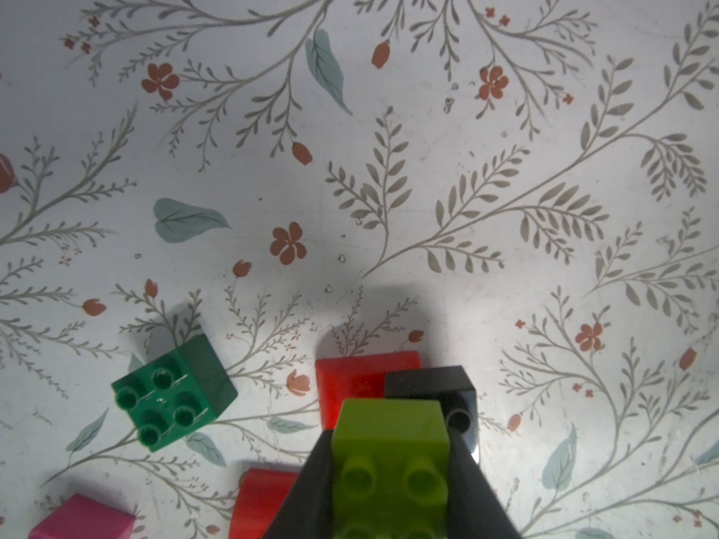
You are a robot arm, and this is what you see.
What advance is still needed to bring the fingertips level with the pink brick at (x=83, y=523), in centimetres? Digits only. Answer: 1.2
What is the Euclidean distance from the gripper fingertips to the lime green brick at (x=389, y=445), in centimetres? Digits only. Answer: 1.9
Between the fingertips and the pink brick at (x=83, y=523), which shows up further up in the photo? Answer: the fingertips
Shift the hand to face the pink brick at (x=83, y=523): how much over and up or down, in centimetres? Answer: left 13.8, then down 7.0
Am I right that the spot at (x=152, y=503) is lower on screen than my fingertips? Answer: yes
